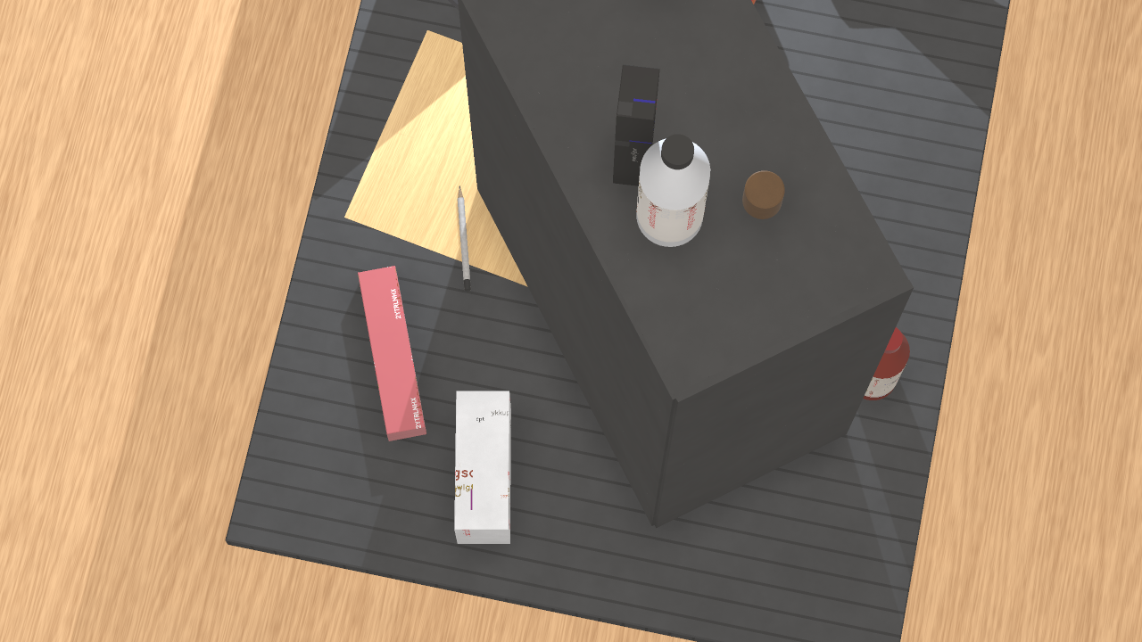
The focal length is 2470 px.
The range from the camera to the bottle located at (673, 191) is 2.29 m.
The distance separating the bottle located at (673, 191) and the box located at (392, 353) is roughly 0.77 m.
The z-distance from the camera to the box located at (392, 353) is 2.98 m.
The camera sees the pen located at (464, 242) at a depth of 3.05 m.
